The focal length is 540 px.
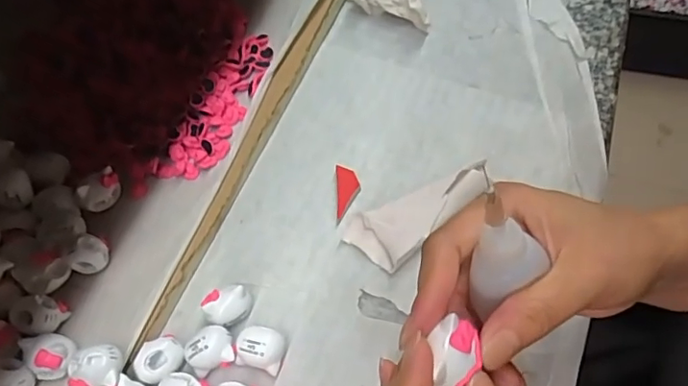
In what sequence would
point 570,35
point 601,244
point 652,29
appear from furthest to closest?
point 652,29
point 570,35
point 601,244

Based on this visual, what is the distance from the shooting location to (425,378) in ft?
0.596

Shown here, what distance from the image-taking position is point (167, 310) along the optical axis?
304mm

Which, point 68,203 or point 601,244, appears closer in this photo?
point 601,244

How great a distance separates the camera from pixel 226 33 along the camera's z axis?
0.398m

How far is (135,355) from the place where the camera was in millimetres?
288

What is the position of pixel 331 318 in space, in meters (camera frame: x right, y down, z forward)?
(-0.007, 0.070, 0.303)

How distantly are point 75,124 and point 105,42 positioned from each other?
76 millimetres

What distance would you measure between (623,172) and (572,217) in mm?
1296

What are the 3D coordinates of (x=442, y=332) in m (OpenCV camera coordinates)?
(0.035, 0.049, 0.192)

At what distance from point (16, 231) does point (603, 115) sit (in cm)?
38.2

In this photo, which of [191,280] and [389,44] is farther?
[389,44]

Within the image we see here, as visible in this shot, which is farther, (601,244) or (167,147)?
(167,147)

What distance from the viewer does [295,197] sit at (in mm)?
345

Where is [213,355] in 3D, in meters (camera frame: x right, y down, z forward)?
(-0.067, 0.084, 0.280)

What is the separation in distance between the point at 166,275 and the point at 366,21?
0.249 meters

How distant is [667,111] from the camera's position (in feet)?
4.547

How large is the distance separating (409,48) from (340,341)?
23.2 cm

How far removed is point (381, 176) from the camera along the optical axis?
1.154 ft

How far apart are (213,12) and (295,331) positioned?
0.805 ft

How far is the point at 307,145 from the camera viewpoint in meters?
0.367

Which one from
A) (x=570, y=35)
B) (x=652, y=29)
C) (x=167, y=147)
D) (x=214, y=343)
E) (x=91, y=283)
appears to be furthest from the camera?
(x=652, y=29)

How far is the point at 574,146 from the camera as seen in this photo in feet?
1.168
